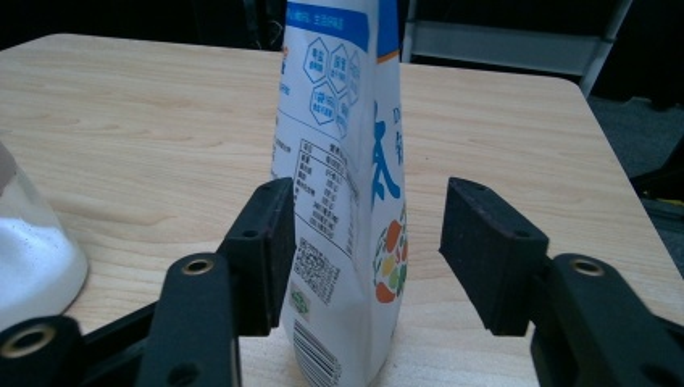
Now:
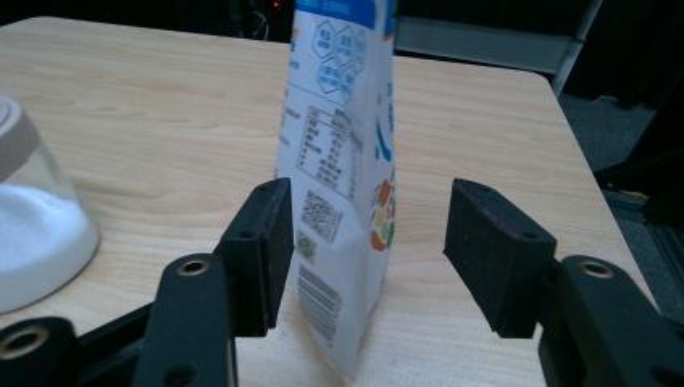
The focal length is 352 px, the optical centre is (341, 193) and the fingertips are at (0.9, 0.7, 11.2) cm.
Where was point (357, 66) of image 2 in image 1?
[352, 95]
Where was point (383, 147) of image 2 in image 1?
[389, 184]
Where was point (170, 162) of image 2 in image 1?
[170, 184]
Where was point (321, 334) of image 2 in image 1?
out of view
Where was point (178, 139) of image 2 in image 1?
[180, 159]
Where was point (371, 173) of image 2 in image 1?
[374, 219]
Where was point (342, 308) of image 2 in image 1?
[342, 375]
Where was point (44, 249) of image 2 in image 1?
[22, 289]
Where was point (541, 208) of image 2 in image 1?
[577, 236]
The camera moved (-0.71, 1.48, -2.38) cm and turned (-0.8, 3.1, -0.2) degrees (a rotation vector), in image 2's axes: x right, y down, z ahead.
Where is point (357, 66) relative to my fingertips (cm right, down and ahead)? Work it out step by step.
In image 1: (352, 95)
Lens distortion: small
Without the rotation = (352, 95) rotated by (0.8, -3.1, 0.2) degrees = (333, 90)
Disparity in x = 333 - 357 = -24 px
Pixels from centre = 333 - 341 = -8 px
Depth = (focal length * move right - pixels from centre * move ahead) / disparity = (352 * (-0.71) - (-8) * (-2.38)) / (-24) = (-249.92 - 19.04) / (-24) = -268.96 / (-24) = 11.2 cm
Right of the camera = (x - centre x) * depth / focal length = (357 - 341) * 11.2 / 352 = 0.5 cm
Down from the camera = (y - centre y) * depth / focal length = (66 - 193) * 11.2 / 352 = -4.0 cm
Offset = (right, down, depth) - fingertips = (0.5, -4.0, 11.2) - (0.9, 0.7, 11.2) = (-0.4, -4.7, 0.0) cm
Would the fingertips close on that exact spot? no
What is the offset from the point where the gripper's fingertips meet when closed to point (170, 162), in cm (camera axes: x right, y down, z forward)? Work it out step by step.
In image 1: (170, 184)
Lens distortion: small
Without the rotation = (170, 184) rotated by (0.8, -3.1, 0.2) degrees = (146, 178)
Disparity in x = 146 - 170 = -24 px
Pixels from centre = 146 - 341 = -195 px
Depth = (focal length * move right - pixels from centre * move ahead) / disparity = (352 * (-0.71) - (-195) * (-2.38)) / (-24) = (-249.92 - 464.1) / (-24) = -714.02 / (-24) = 29.8 cm
Right of the camera = (x - centre x) * depth / focal length = (170 - 341) * 29.8 / 352 = -14.5 cm
Down from the camera = (y - centre y) * depth / focal length = (162 - 193) * 29.8 / 352 = -2.6 cm
Offset = (right, down, depth) - fingertips = (-14.5, -2.6, 29.8) - (0.9, 0.7, 11.2) = (-15.4, -3.3, 18.6) cm
Would the fingertips close on that exact spot? no
